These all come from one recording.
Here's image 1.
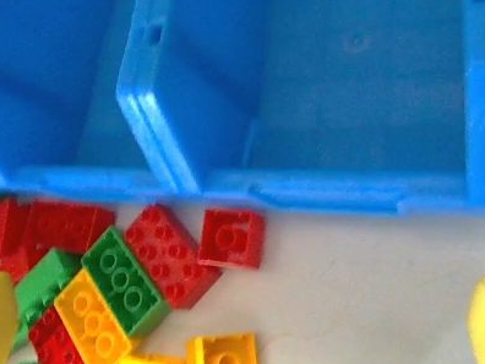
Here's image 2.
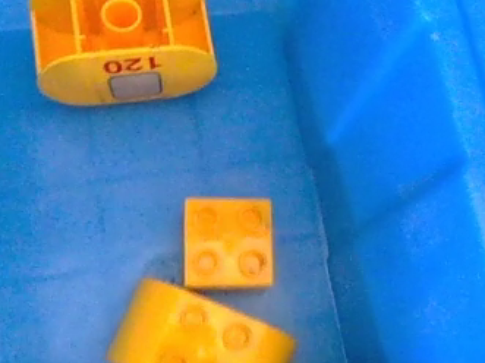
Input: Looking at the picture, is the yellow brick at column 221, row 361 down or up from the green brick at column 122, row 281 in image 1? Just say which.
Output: Down
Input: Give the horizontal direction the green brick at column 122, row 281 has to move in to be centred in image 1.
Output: Right
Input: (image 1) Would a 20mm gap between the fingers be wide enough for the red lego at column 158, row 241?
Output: No
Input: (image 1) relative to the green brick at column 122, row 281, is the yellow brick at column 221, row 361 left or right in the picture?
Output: Right
